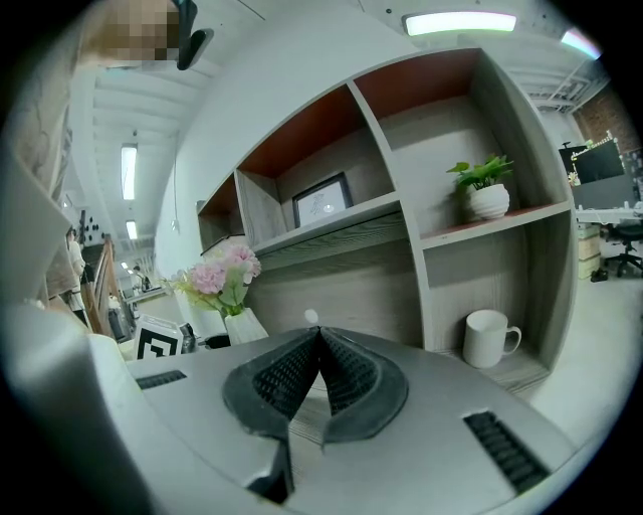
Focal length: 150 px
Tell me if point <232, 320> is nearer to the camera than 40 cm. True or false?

true

